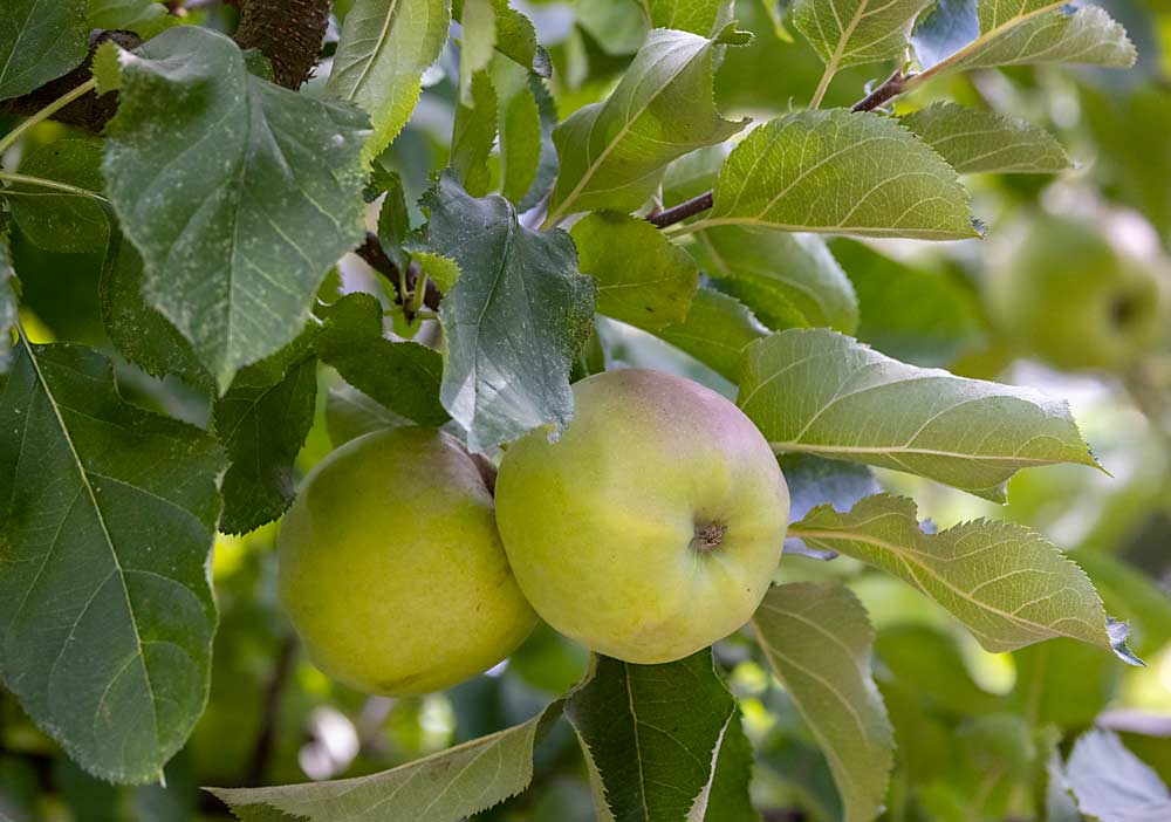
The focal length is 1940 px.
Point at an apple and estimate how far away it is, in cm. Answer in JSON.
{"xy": [644, 518], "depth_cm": 49.1}
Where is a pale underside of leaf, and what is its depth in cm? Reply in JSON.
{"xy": [899, 413], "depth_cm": 53.1}
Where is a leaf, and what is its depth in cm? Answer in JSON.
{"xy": [230, 194], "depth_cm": 43.1}
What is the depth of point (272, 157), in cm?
44.1
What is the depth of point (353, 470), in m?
0.539
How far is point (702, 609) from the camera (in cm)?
50.2
